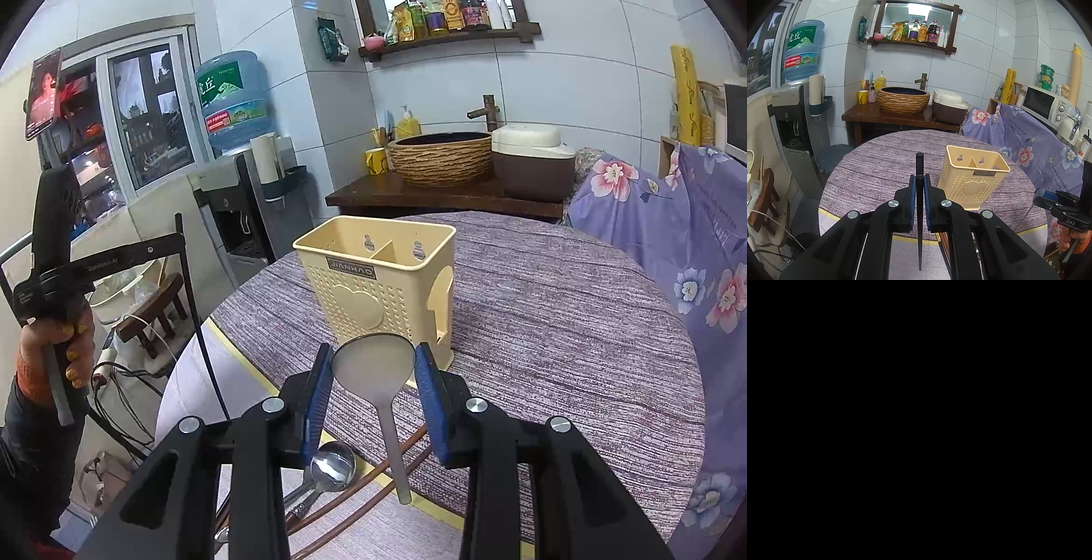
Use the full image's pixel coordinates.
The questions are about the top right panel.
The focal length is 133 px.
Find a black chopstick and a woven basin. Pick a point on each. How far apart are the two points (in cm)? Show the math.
Black chopstick: pixel (919, 206), depth ≈ 11.9 cm
Woven basin: pixel (903, 100), depth ≈ 76.4 cm
Gap in the image plane ≈ 34.1 cm
Depth gap = 76.4 − 11.9 = 64.5 cm
Total distance = √(gap in the image plane² + depth gap²) = √(34.1² + 64.5²) = 73.0 cm
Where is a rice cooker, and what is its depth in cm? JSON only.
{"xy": [948, 108], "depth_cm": 75.1}
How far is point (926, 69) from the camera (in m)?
1.043
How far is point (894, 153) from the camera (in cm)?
47.9
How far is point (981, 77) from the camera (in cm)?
109.7
